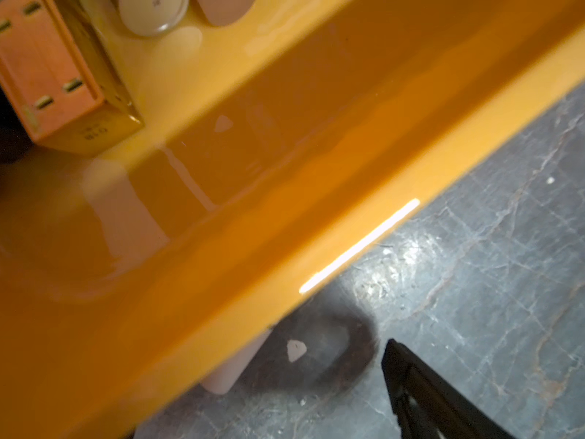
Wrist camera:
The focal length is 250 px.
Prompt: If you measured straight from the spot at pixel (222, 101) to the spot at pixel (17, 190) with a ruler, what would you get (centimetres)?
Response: 7.9 cm.

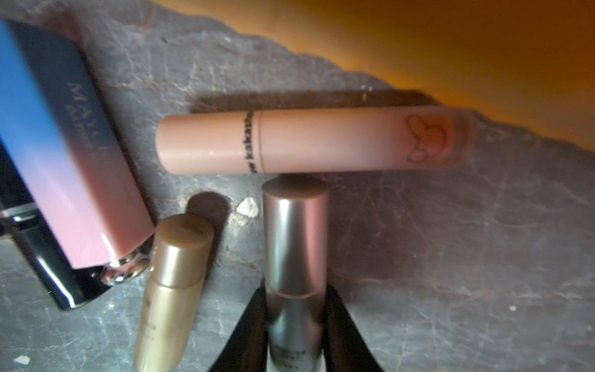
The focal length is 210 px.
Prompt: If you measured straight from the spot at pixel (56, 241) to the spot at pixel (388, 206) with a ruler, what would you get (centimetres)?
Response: 12.2 cm.

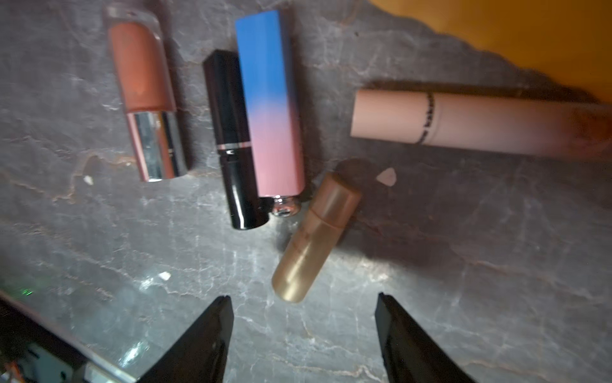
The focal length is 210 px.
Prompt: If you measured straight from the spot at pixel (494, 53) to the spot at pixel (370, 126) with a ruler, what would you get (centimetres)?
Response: 5.4 cm.

